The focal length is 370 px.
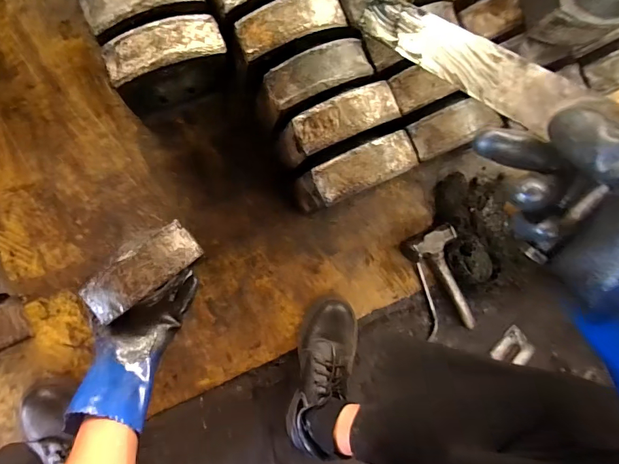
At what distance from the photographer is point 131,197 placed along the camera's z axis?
0.631m

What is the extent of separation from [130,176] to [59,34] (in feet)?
0.904

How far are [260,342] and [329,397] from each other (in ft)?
0.513

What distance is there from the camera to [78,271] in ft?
1.983

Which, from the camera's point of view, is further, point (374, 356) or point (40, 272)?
point (374, 356)

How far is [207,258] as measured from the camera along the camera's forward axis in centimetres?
64.6

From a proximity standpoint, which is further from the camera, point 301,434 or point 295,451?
point 295,451

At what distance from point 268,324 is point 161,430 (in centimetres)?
26.2

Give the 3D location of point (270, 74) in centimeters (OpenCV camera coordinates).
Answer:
(-5.7, -22.4, 52.4)

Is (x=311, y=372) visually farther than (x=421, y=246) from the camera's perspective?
No

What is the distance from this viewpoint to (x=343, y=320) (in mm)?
680

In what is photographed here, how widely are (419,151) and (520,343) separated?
0.528 metres

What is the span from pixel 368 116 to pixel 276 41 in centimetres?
16.7

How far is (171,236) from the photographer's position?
47.7 cm

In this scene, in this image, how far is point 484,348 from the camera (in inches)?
32.12

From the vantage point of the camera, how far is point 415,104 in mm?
579

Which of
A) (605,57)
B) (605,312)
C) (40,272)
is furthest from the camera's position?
(605,57)

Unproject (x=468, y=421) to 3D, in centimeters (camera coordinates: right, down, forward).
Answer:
(16.6, 20.1, 41.5)

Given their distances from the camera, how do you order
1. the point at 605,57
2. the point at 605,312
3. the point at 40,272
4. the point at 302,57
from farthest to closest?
the point at 605,57 → the point at 40,272 → the point at 302,57 → the point at 605,312

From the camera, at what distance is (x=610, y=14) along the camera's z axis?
0.581 metres

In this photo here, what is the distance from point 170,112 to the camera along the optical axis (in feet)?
2.037

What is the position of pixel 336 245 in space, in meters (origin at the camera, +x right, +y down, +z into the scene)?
(0.049, 0.026, 0.725)

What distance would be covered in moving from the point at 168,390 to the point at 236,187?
382 mm
